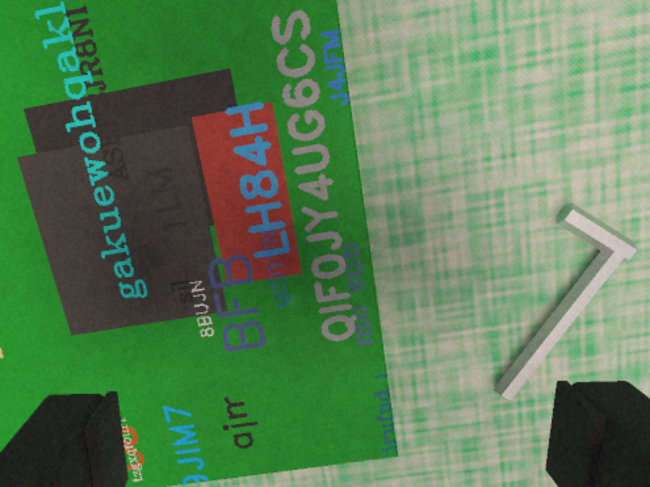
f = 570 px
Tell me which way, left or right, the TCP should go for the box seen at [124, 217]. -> Left.
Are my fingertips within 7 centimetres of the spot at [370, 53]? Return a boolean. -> False
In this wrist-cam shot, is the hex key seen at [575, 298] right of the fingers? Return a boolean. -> True
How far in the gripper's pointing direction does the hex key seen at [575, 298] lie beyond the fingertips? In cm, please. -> 10.1 centimetres.
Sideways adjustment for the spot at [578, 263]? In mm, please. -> Right 106 millimetres.
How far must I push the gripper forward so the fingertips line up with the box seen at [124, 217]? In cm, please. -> 8.8 centimetres.
